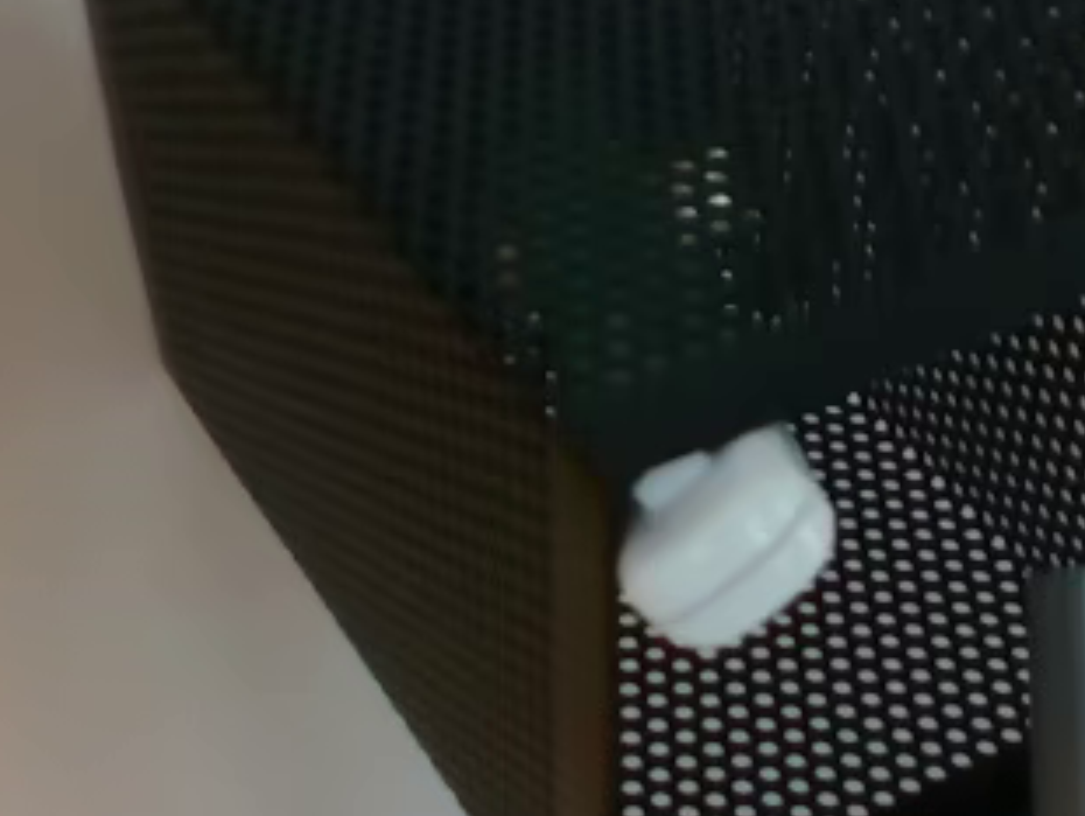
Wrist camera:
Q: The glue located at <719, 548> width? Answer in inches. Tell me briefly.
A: 0.6 in
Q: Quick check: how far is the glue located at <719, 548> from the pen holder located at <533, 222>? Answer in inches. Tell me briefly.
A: 1.4 in
